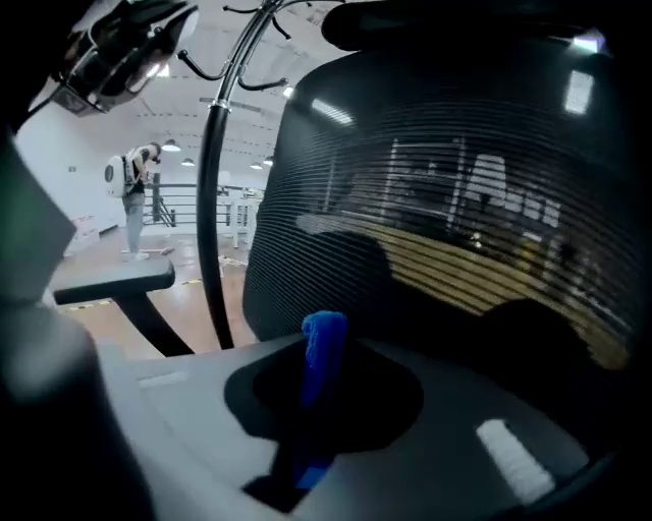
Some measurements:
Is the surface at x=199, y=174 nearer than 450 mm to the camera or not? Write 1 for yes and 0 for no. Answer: 1
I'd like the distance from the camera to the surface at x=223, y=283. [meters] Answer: 1.316 m
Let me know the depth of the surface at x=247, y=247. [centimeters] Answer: 232.4 cm
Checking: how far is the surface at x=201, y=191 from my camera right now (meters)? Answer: 0.257 m
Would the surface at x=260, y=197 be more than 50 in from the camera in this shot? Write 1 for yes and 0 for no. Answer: 1
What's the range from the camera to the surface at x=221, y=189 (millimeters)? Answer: 2041 mm
